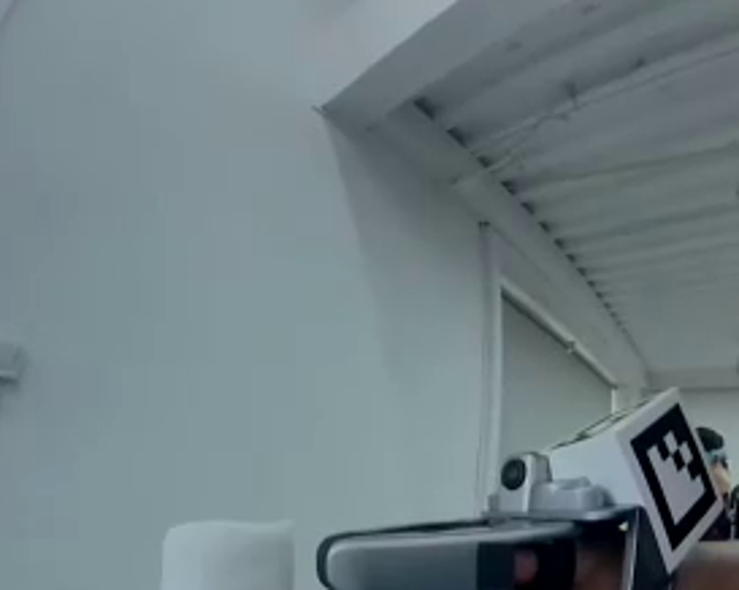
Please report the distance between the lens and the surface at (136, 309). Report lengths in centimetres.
Roughly 87.7 centimetres.
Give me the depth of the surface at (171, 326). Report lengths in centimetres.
The camera is 93.2 centimetres from the surface at (171, 326).
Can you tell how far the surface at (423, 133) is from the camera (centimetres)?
The surface at (423, 133) sits about 185.1 centimetres away.
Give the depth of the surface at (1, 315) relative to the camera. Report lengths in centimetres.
Roughly 64.3 centimetres.
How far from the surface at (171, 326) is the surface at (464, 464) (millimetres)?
About 1372 millimetres.
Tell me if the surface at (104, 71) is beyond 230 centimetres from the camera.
No.
